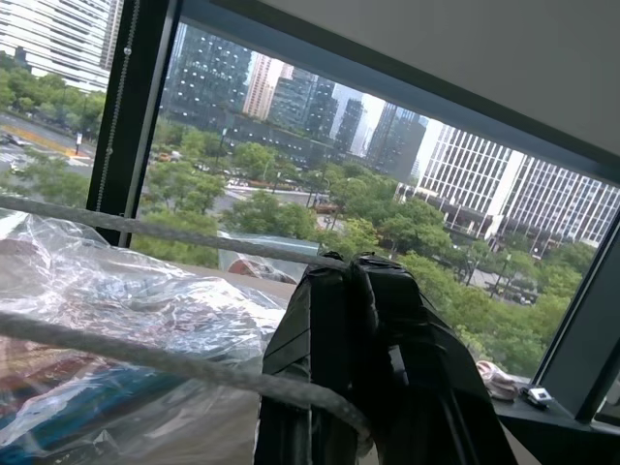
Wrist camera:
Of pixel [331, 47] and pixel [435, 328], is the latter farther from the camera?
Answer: no
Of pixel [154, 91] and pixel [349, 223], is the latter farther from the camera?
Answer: yes
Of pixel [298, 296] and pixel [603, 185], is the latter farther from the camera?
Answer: yes
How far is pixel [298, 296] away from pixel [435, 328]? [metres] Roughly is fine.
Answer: 0.03
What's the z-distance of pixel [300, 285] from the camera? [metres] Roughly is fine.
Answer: 0.08
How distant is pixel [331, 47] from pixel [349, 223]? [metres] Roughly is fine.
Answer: 0.36
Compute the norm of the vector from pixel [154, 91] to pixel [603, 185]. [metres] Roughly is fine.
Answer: 1.04
